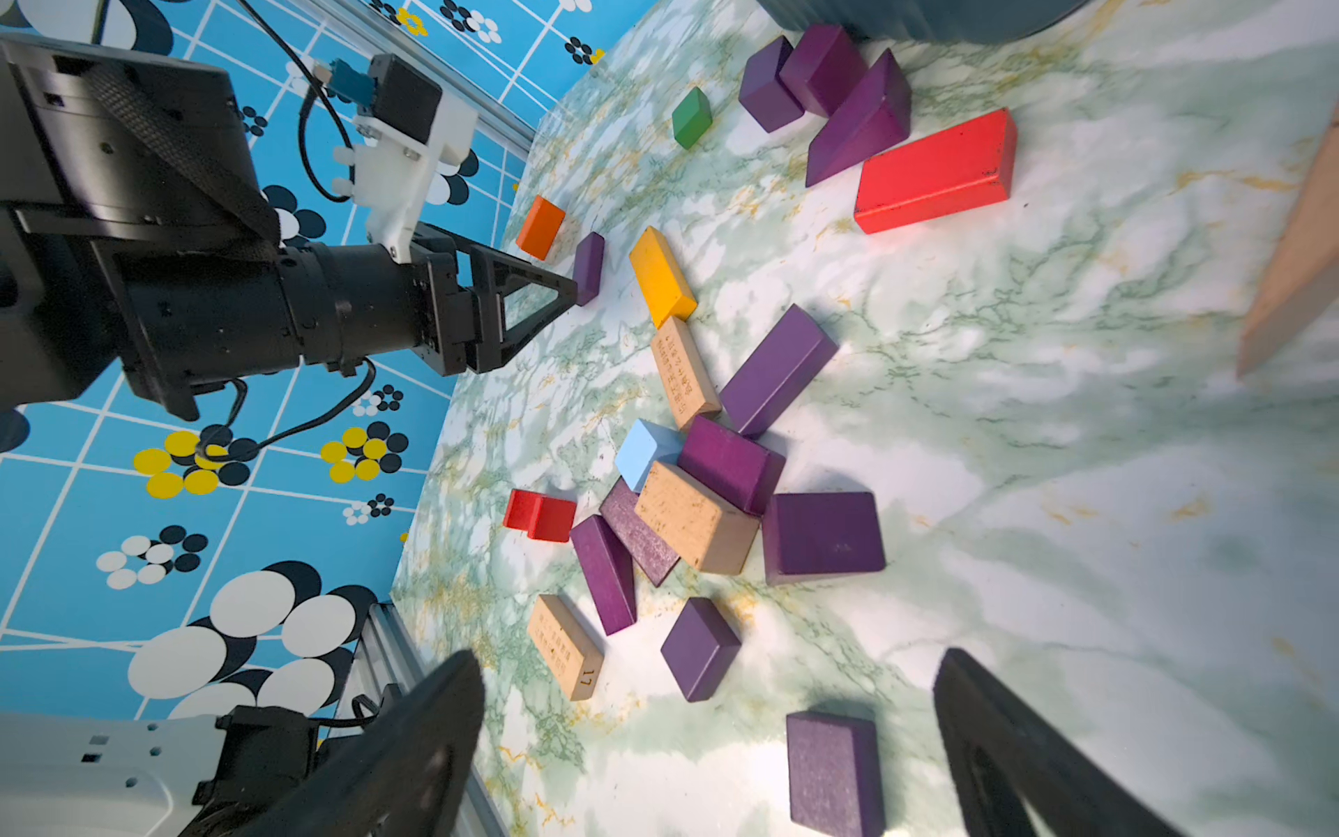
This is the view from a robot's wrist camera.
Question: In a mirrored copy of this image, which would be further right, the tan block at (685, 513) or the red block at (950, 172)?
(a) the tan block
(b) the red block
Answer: (a) the tan block

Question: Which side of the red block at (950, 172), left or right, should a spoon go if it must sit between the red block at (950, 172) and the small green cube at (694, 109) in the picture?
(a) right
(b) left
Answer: (b) left

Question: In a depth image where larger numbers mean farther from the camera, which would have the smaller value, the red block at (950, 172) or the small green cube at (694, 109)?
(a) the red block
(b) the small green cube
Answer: (a) the red block

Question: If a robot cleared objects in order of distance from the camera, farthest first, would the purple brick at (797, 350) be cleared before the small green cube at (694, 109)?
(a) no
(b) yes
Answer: (a) no

